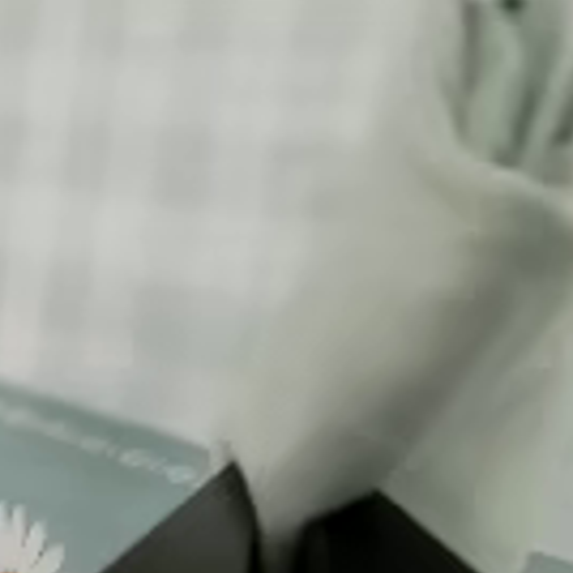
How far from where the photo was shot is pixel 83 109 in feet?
1.739

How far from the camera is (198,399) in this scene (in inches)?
19.71

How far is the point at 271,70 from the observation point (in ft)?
1.528

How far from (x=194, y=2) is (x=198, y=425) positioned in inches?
8.43

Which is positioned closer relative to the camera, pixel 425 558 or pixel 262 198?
pixel 425 558

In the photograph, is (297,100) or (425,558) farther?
(297,100)

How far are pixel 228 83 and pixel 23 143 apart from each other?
14.6 centimetres

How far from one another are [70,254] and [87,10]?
13.3 cm

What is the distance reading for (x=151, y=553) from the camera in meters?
0.141

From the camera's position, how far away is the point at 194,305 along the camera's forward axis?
19.63 inches

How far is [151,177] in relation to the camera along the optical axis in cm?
51.0

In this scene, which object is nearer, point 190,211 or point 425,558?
point 425,558

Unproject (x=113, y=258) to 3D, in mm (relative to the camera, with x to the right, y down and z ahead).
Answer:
(-93, -15, 528)

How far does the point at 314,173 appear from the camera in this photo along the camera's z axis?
0.455 metres

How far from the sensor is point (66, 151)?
21.21 inches

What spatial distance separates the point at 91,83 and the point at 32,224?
0.294ft

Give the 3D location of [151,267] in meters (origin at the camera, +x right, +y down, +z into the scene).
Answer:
(-0.071, -0.010, 0.513)

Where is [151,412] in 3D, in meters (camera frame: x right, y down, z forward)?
(-0.071, 0.067, 0.518)

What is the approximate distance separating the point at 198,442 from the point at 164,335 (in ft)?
0.191

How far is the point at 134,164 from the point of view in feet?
1.688

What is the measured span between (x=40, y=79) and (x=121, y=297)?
5.25 inches
